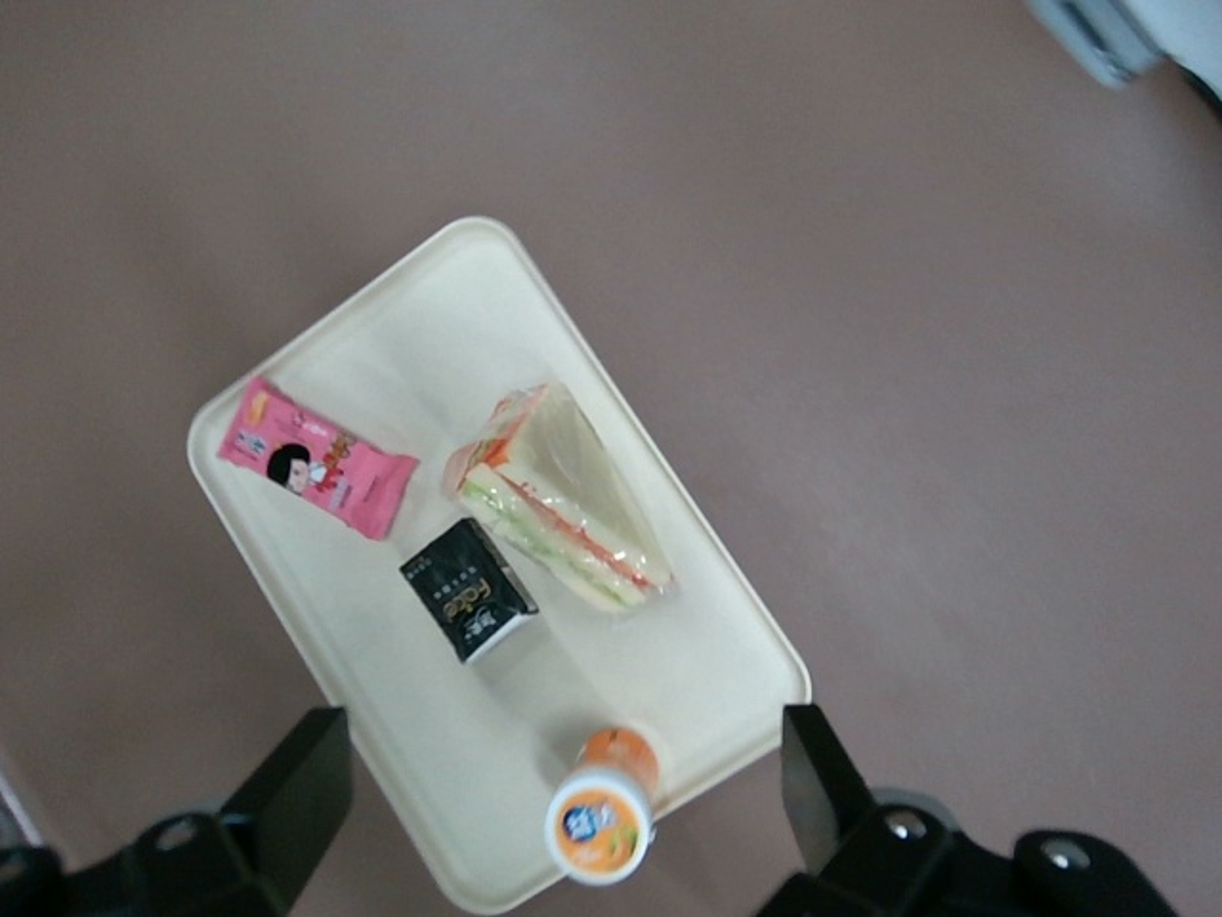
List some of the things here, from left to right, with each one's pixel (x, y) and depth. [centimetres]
1. pink snack packet: [312, 457]; 44.8 cm
2. black small box: [464, 581]; 44.2 cm
3. white plastic tray: [470, 761]; 46.7 cm
4. wrapped sandwich: [539, 476]; 36.6 cm
5. orange bottle: [598, 830]; 37.4 cm

